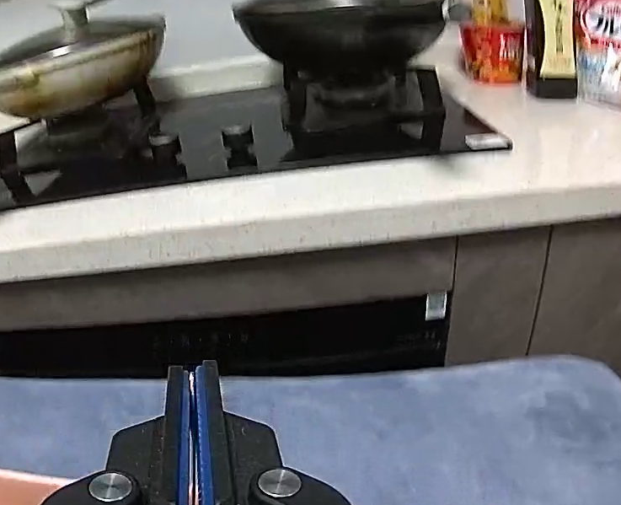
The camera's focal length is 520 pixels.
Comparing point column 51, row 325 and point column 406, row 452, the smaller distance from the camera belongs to point column 406, row 452.
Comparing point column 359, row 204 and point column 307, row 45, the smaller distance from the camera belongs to point column 359, row 204.
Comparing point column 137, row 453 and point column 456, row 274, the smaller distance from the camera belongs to point column 137, row 453.
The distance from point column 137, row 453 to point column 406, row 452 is 28cm.
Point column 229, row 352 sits 60cm from the camera.
